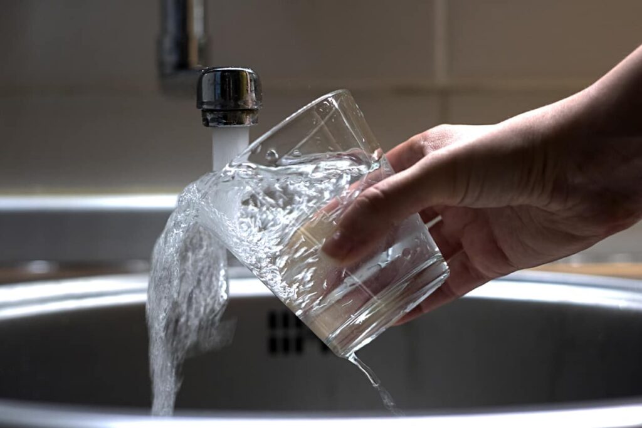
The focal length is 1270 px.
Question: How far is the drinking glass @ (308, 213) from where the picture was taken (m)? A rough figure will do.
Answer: 0.54 m, roughly.

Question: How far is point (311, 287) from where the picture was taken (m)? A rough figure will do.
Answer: 0.55 m, roughly.

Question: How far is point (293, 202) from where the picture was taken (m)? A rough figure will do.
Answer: 0.54 m, roughly.

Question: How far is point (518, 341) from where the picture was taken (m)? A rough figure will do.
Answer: 0.80 m, roughly.

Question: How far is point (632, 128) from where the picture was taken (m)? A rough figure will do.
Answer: 0.57 m, roughly.

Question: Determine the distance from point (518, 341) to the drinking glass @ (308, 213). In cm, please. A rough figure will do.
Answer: The distance is about 30 cm.

